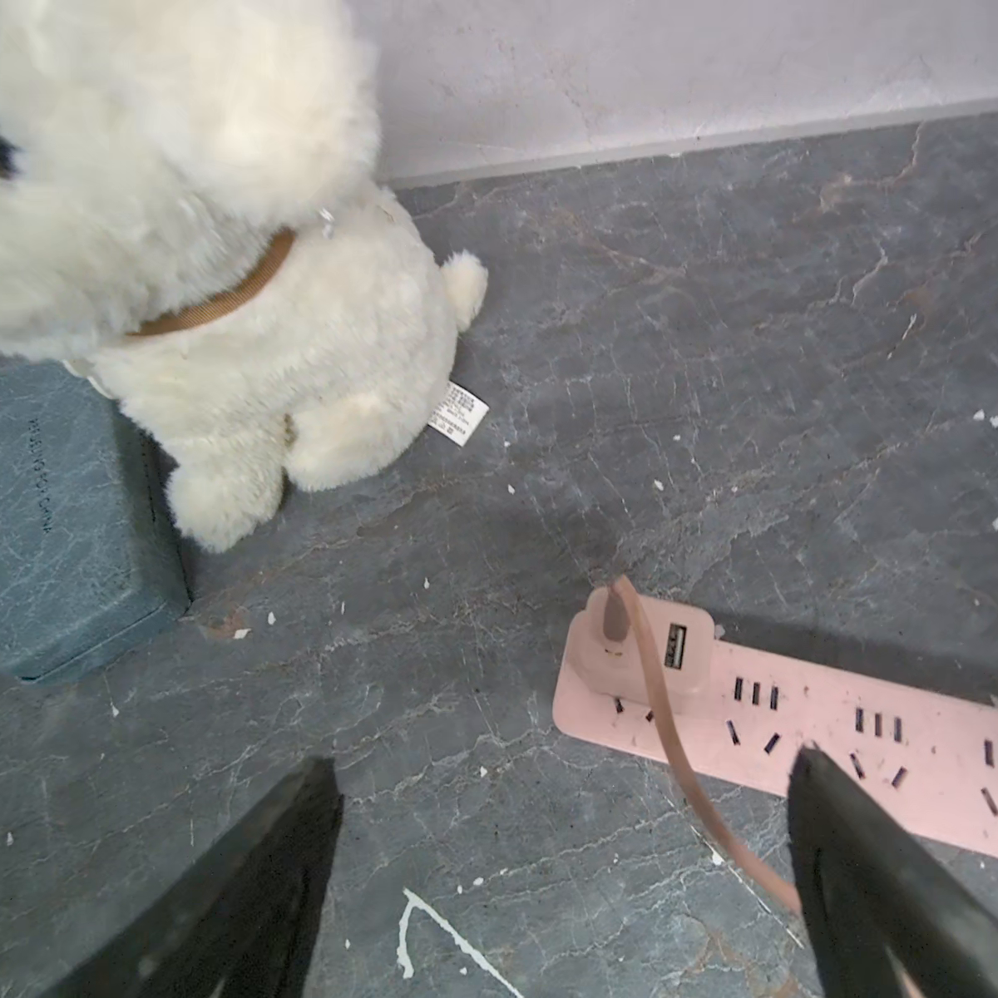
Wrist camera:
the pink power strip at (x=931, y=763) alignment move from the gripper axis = 128 mm to the right; 80 mm down
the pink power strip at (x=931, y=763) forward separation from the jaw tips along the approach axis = 67 mm
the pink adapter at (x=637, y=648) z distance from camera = 169 mm
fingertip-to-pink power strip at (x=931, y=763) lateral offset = 128 mm to the right
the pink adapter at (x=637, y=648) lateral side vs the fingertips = right
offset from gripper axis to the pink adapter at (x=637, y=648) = 24 mm to the right; 32 mm down
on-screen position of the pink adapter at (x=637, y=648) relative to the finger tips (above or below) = above
